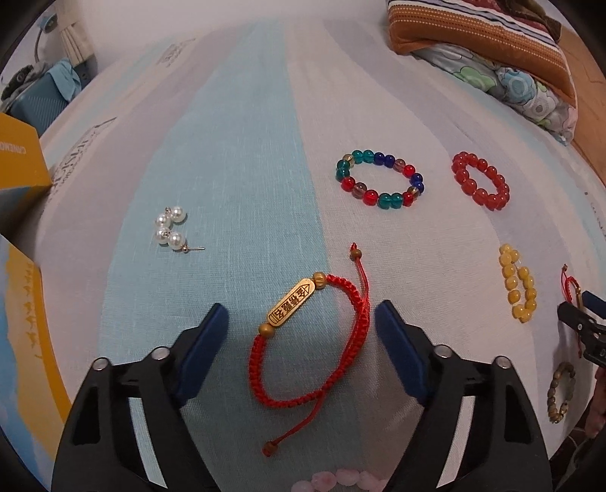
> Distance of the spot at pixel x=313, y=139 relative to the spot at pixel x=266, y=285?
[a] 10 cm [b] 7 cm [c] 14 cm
c
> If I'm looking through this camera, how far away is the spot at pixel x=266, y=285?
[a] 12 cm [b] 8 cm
a
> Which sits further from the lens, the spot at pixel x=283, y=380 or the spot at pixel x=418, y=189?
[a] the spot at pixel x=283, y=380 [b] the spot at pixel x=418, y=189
b
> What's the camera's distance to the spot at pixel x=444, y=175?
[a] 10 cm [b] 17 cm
b
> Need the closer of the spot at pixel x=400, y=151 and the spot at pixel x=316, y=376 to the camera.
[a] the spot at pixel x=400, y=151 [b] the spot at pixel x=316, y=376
b
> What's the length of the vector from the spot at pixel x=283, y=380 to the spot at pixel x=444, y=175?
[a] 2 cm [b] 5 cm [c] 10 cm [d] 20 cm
d
